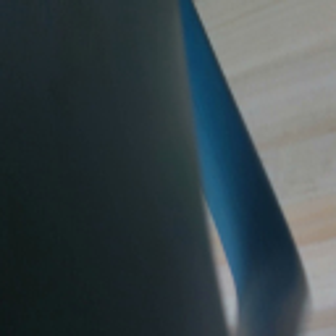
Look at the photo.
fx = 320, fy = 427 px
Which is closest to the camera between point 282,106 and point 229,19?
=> Point 229,19
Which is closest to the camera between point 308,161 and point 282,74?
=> Point 282,74
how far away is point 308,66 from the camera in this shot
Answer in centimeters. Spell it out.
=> Thirteen centimetres
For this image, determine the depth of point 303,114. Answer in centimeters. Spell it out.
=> Fifteen centimetres
